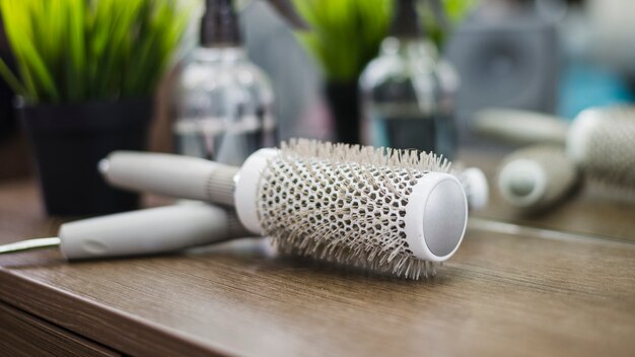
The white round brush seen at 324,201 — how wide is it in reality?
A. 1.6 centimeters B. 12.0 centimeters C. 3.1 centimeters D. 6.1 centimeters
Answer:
D.
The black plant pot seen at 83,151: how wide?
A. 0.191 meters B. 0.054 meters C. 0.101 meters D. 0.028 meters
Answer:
C.
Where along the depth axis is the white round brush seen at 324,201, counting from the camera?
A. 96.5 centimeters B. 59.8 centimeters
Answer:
B.
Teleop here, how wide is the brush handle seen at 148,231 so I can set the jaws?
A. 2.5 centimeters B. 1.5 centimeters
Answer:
A.
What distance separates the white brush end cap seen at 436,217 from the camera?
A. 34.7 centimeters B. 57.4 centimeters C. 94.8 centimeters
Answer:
B.
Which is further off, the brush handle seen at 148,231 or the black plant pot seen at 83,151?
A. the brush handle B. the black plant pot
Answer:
B.
